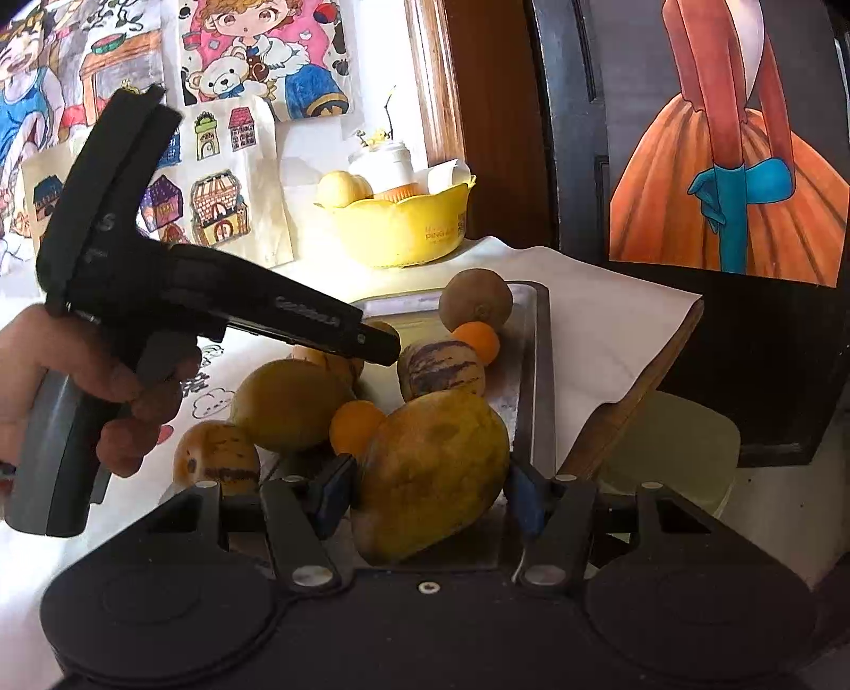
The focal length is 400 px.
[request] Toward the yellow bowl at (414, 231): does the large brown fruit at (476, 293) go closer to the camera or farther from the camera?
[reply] farther
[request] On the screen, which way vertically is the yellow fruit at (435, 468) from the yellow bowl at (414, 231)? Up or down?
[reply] down
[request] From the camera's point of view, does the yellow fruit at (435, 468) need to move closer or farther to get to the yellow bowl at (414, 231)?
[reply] farther
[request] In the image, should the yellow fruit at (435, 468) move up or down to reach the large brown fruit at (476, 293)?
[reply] up
